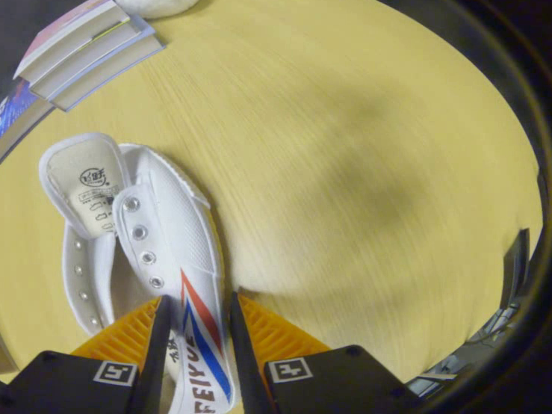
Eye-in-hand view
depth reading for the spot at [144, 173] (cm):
14.0
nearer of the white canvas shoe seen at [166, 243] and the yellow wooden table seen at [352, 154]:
white canvas shoe
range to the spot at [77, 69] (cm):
17.9
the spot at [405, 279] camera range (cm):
16.7
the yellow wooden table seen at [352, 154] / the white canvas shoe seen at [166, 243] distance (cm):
16.0
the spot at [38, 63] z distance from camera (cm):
12.9
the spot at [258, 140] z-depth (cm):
19.4
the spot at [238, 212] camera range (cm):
18.4
